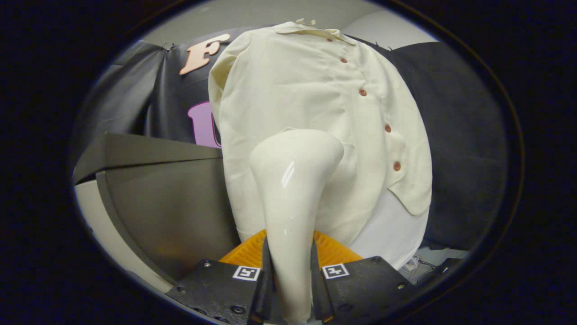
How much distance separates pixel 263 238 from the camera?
0.116m

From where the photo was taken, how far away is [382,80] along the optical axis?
0.696 feet

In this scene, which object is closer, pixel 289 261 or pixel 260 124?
pixel 289 261

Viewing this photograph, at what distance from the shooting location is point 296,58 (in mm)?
186

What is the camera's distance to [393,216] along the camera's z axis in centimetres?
19.6

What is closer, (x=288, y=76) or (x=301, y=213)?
(x=301, y=213)

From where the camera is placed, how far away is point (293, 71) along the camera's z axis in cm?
18.5

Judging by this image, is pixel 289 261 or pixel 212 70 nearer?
pixel 289 261

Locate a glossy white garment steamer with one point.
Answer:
(293, 189)

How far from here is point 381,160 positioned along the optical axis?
19.2 centimetres

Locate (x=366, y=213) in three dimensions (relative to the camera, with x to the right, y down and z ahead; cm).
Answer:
(10.9, 7.5, 18.7)

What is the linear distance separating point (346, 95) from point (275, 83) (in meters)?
0.113

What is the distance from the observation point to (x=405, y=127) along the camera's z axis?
0.215m

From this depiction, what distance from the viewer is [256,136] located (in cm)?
17.8

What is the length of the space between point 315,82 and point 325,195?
0.190m

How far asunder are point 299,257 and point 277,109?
7.46 inches

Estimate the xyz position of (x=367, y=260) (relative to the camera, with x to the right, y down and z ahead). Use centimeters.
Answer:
(4.7, 6.5, 6.4)

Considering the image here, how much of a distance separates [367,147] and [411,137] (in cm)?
13.4

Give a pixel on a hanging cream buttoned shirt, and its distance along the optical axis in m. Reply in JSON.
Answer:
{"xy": [315, 112], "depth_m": 0.188}
